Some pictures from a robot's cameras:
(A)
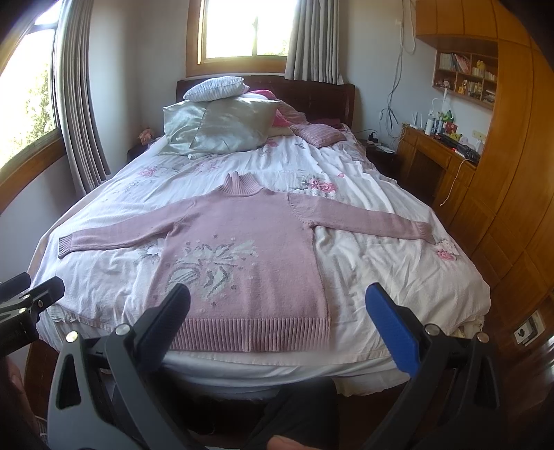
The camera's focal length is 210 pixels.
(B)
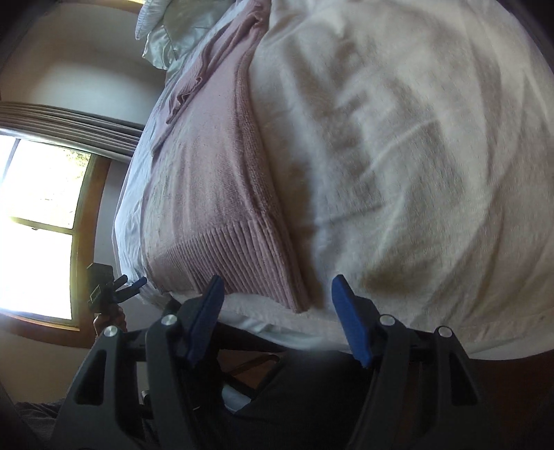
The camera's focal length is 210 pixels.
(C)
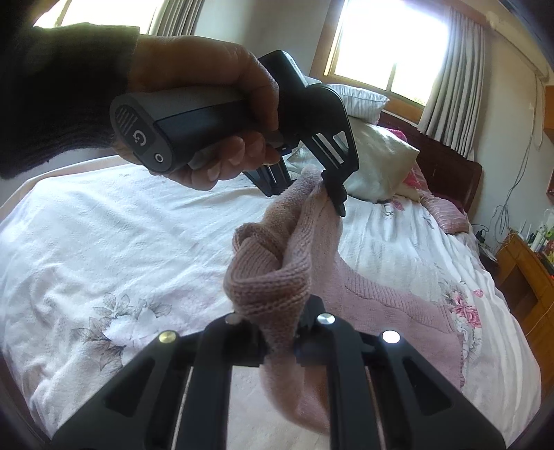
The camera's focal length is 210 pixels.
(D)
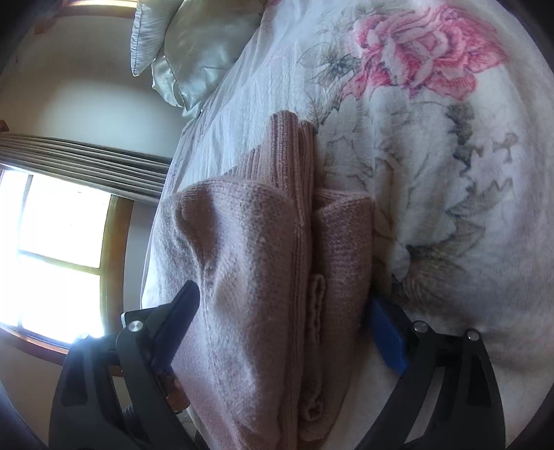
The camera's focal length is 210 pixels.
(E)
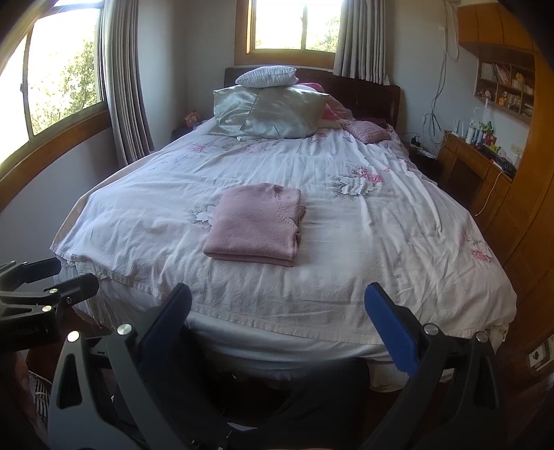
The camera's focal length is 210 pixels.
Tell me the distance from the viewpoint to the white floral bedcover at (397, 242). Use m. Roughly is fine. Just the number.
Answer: 0.52
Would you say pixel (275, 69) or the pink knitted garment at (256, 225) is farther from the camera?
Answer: pixel (275, 69)
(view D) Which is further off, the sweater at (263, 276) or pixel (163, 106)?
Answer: pixel (163, 106)
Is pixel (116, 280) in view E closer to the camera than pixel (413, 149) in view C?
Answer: yep
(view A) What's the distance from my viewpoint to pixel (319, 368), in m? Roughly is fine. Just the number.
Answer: 0.38
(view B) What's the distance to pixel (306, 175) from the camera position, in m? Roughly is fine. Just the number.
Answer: 0.14
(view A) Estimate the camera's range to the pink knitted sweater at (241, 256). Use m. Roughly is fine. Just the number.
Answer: 0.54
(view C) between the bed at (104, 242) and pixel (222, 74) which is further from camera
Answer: bed at (104, 242)
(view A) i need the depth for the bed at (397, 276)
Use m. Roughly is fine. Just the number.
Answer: 0.50
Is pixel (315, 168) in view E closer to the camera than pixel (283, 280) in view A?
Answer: nope
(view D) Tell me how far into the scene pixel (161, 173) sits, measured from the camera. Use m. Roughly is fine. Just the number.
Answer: 1.33
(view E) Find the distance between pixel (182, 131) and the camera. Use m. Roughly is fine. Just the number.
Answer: 1.88
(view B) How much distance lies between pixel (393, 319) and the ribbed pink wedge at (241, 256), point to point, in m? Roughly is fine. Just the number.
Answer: 0.14
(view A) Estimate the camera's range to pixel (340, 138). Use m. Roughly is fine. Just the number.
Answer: 1.42
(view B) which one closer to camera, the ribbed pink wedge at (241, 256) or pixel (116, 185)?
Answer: ribbed pink wedge at (241, 256)
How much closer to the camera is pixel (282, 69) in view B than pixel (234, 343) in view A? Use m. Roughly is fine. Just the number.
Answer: 0.25
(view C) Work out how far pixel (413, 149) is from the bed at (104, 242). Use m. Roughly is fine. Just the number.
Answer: 1.11
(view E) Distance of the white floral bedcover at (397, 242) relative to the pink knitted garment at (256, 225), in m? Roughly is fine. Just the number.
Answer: 0.39
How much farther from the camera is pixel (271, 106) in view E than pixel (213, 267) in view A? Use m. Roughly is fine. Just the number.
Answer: 0.62
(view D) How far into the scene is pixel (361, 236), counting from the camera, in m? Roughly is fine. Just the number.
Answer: 0.08
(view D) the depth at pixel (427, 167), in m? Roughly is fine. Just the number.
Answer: 0.07
